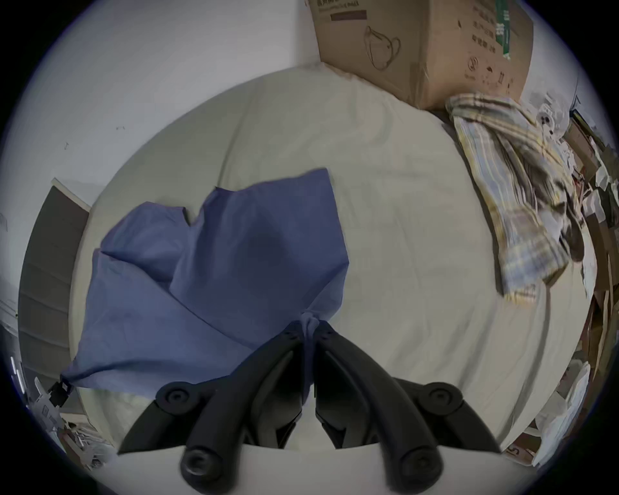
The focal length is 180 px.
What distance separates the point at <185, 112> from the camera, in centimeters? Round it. 52 centimeters.
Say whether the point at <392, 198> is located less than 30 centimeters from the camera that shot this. Yes.
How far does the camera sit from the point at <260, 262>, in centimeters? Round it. 17 centimeters.
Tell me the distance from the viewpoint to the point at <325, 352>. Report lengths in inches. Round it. 3 inches.
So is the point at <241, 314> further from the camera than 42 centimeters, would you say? No.
